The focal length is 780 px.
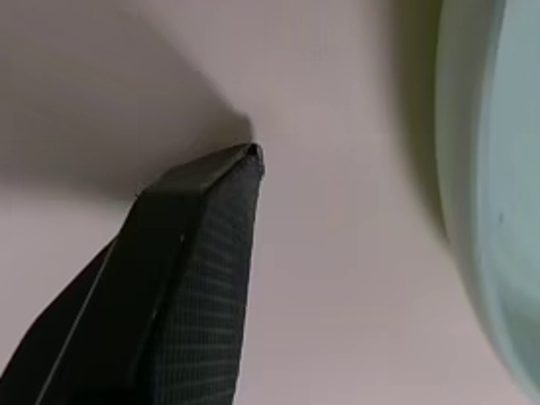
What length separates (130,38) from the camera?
0.305 ft

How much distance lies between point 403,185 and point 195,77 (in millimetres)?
44

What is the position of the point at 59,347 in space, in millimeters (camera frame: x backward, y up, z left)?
(-70, -12, 17)

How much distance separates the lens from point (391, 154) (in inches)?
4.84

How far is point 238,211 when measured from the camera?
0.09 metres

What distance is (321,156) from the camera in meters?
0.12

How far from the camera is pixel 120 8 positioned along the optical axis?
9.1 centimetres

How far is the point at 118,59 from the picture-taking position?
94mm

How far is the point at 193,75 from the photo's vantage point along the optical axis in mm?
99

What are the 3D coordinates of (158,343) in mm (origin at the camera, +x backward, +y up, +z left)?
(-69, -12, 9)

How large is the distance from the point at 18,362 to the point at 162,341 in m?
0.01

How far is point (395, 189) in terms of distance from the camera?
0.13 m

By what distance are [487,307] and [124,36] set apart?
0.06m

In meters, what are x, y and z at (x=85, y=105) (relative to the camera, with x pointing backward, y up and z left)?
(-0.094, 0.012, 0.021)

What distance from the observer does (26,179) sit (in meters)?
0.10
